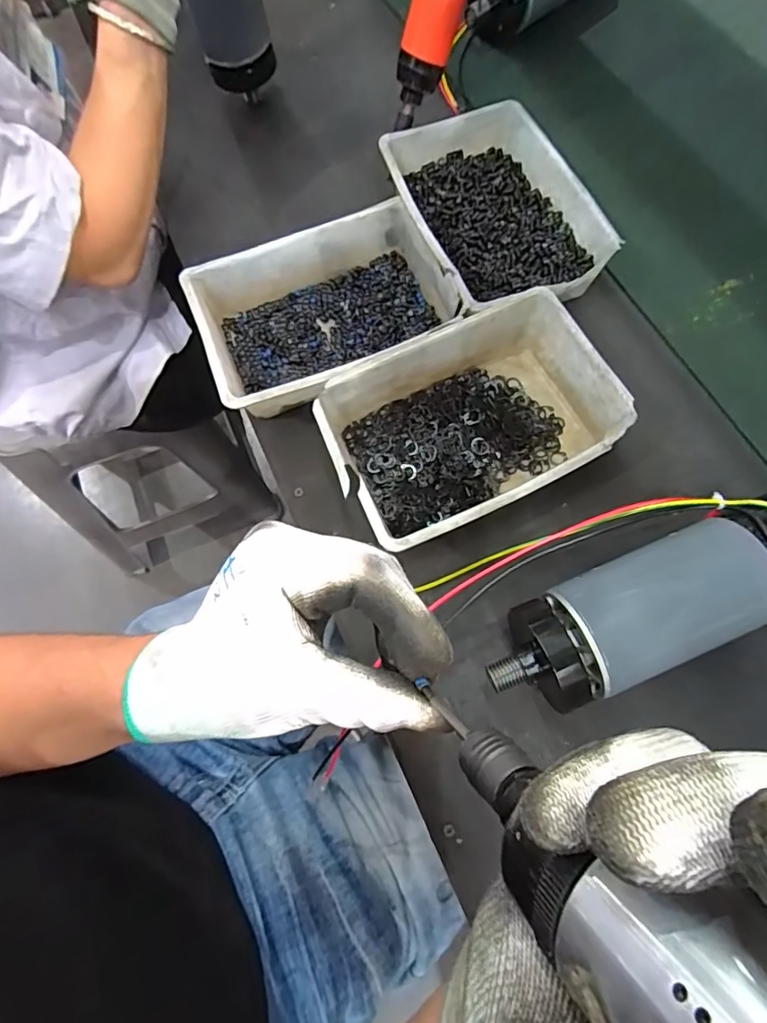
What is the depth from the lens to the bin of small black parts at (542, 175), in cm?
47.2
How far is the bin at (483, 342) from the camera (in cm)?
39.6
